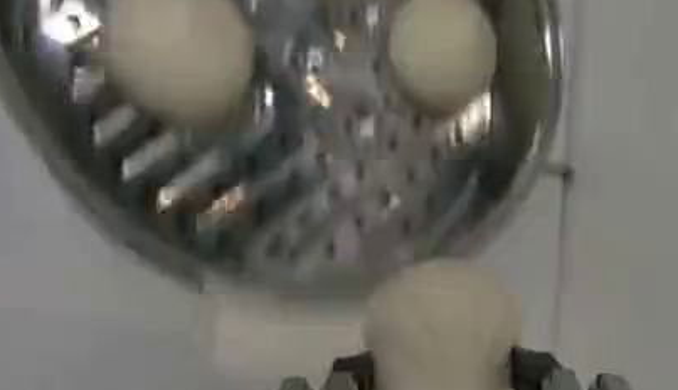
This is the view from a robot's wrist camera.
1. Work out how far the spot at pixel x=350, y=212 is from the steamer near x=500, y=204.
0.094 meters
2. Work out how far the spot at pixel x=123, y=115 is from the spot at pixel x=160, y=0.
0.064 meters
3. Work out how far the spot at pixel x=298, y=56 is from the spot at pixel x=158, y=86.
0.093 meters
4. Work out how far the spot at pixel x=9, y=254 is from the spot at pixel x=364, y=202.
0.263 meters
